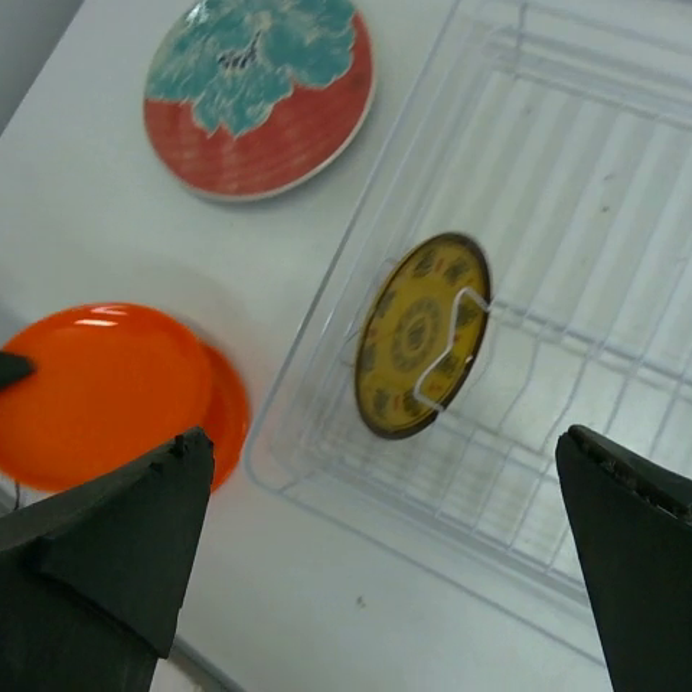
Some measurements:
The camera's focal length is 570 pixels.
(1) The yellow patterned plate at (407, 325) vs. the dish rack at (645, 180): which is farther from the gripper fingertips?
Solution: dish rack
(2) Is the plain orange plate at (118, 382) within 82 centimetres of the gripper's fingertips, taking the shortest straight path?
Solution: yes
